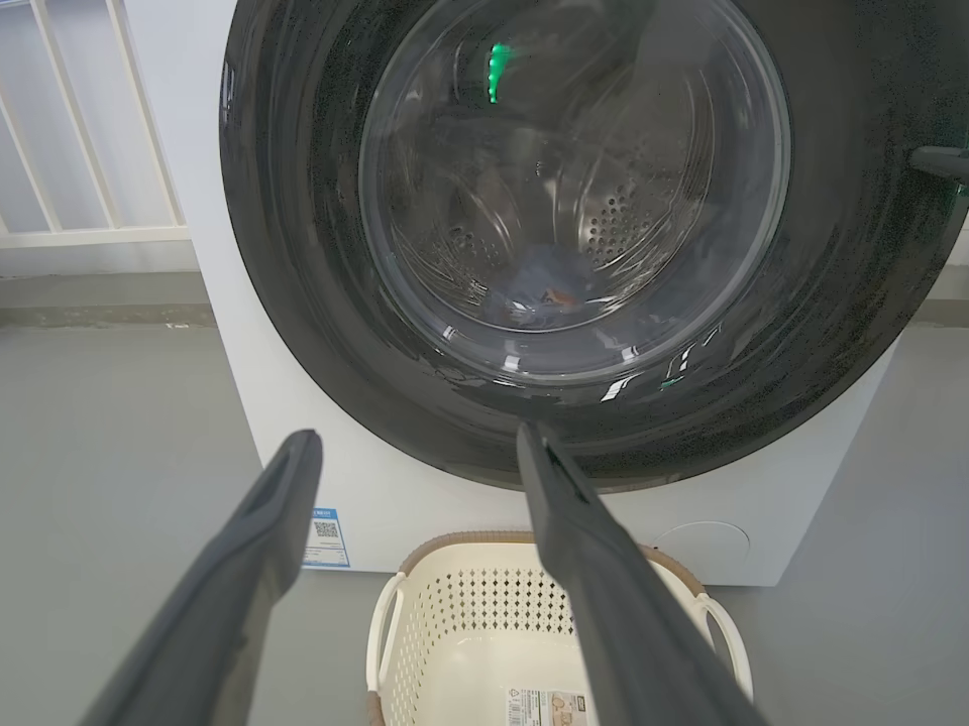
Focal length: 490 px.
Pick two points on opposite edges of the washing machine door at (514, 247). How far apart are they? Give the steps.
Real size: about 46.7 cm
Edges: (238, 247), (953, 247)
Size in the image = 953 - 238 = 715 px
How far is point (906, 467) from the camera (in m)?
0.694
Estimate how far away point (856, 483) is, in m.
0.677
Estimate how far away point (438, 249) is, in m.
0.405
